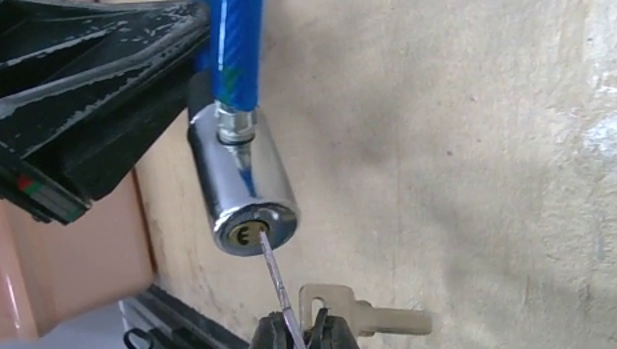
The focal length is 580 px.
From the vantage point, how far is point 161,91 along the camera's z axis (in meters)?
0.207

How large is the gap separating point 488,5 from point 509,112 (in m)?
0.025

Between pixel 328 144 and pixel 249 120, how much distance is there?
59 millimetres

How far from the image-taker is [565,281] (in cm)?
13.0

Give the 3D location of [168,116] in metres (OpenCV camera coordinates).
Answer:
(-0.051, -0.021, 0.216)

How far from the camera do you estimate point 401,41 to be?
0.166 m

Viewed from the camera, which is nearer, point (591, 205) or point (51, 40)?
point (591, 205)

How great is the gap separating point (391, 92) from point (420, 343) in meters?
0.081

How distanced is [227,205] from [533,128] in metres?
0.078

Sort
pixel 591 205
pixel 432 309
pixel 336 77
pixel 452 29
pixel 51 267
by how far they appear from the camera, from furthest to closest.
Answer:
pixel 51 267 > pixel 336 77 > pixel 432 309 > pixel 452 29 > pixel 591 205

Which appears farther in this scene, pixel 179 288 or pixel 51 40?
pixel 179 288

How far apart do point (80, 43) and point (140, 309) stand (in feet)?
1.368

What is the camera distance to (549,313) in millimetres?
136

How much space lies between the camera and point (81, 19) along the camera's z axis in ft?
0.713

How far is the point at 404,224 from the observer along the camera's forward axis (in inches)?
7.12

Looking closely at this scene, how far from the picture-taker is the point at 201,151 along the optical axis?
0.165m

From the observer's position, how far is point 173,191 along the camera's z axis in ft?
1.366

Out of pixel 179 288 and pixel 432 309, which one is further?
pixel 179 288

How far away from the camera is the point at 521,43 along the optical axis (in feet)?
0.427

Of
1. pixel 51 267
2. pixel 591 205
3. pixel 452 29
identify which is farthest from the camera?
pixel 51 267

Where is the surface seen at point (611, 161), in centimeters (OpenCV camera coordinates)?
(6.1, -0.2, 11.6)

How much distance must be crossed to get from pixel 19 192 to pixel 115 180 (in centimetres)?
3.4

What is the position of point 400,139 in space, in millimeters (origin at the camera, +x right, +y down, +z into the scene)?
(28, -10, 175)
